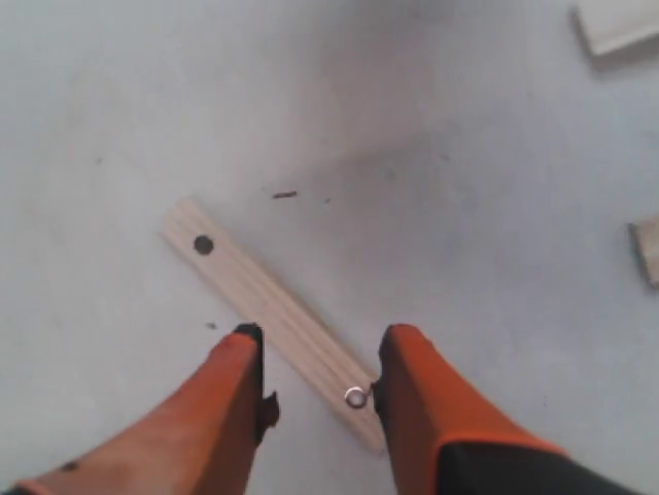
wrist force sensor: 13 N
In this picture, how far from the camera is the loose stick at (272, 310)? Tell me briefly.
That's 18.5 cm.
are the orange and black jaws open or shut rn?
open
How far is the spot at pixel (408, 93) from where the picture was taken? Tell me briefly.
The camera is 17.0 cm from the spot at pixel (408, 93).
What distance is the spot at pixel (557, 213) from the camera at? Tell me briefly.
16.2 cm from the camera.
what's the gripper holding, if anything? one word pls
Nothing
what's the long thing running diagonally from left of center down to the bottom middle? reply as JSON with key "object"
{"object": "flat wooden strip with a round hole or mark near each end"}
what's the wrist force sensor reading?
The wrist force sensor reads 13 N.
